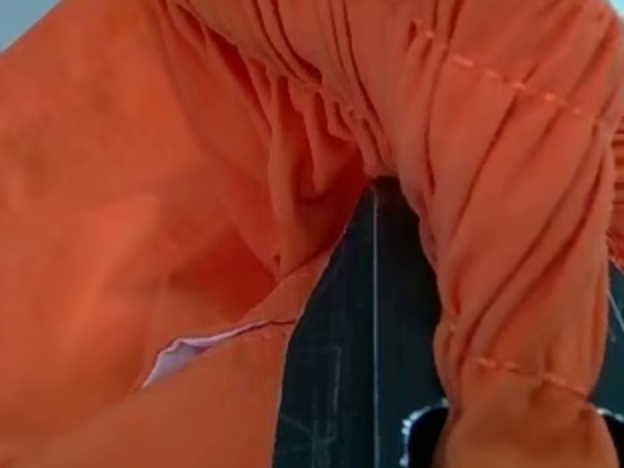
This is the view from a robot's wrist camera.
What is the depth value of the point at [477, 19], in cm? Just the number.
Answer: 5.9
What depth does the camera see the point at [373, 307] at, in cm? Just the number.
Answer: 6.7
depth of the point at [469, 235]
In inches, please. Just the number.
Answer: 2.5
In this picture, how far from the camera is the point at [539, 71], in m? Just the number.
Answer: 0.058
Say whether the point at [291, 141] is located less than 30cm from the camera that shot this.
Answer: Yes.
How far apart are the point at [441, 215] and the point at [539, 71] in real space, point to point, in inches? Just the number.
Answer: 0.5
